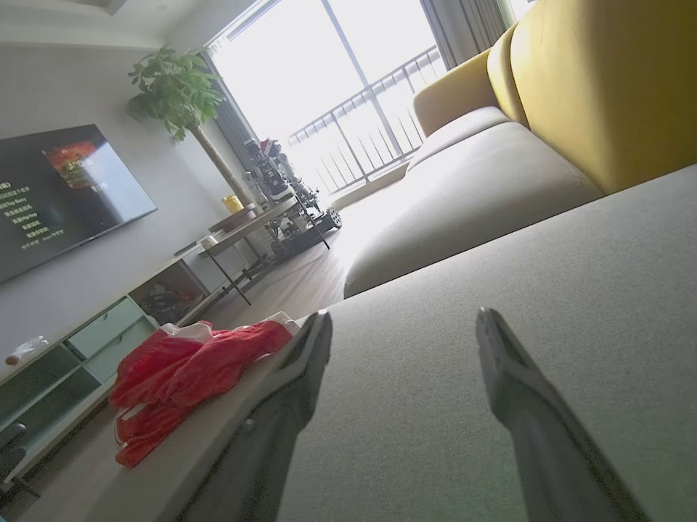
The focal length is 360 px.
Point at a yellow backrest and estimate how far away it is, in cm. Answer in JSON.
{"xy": [661, 82], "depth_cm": 47.1}
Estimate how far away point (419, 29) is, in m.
3.136
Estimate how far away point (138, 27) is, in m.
2.879
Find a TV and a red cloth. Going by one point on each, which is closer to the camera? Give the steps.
TV: at (38, 191), depth ≈ 211.2 cm
Red cloth: at (176, 370), depth ≈ 48.8 cm
Depths: 48.8 < 211.2
Closer to the camera: red cloth
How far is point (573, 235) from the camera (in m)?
0.390
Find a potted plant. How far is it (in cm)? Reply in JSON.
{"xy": [176, 98], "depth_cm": 291.7}
